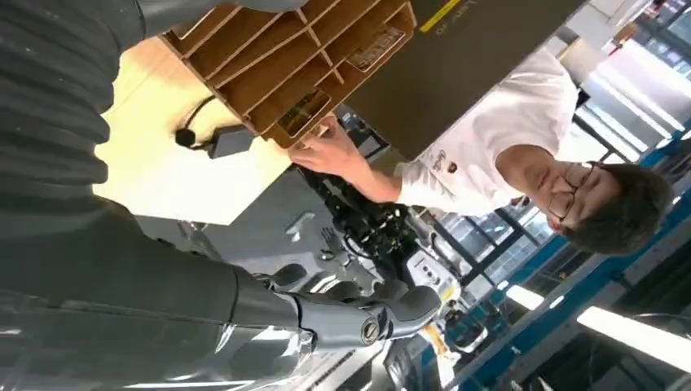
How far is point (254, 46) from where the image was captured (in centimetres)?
30.9

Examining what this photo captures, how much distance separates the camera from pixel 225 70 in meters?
0.30

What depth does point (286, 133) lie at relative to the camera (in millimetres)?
352

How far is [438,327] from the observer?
2122mm

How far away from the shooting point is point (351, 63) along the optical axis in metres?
0.35

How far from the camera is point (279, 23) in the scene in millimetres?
317
